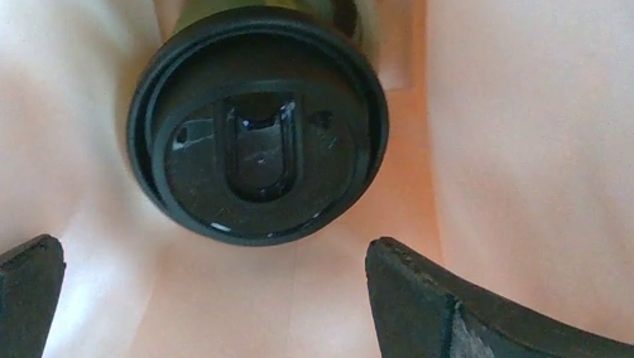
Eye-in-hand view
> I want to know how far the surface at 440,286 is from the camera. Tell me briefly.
From where the picture was taken, the surface at 440,286 is about 109 mm away.
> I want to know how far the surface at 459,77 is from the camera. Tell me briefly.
From where the picture was taken, the surface at 459,77 is about 197 mm away.
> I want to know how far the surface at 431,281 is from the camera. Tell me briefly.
From where the picture was taken, the surface at 431,281 is about 112 mm away.
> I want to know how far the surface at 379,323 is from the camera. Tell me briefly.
From where the picture was taken, the surface at 379,323 is about 141 mm away.
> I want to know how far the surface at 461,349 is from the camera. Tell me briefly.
From where the picture was taken, the surface at 461,349 is about 94 mm away.
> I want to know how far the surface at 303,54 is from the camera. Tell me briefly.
From where the picture was taken, the surface at 303,54 is about 140 mm away.
